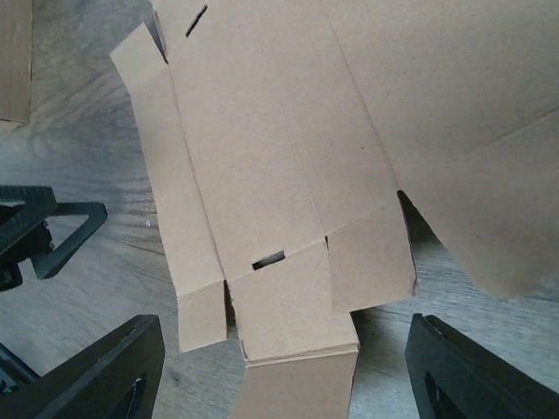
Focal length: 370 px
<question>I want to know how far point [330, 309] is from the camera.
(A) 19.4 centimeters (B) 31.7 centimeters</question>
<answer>(A) 19.4 centimeters</answer>
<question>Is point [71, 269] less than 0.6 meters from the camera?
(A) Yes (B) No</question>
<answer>(A) Yes</answer>
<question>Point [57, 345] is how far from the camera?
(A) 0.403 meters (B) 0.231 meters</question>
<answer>(A) 0.403 meters</answer>
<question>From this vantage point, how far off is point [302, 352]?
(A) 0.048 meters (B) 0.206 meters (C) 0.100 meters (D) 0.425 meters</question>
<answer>(B) 0.206 meters</answer>
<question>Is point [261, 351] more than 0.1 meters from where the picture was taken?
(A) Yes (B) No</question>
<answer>(A) Yes</answer>
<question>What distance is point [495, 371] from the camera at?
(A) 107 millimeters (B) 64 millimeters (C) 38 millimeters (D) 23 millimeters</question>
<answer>(B) 64 millimeters</answer>
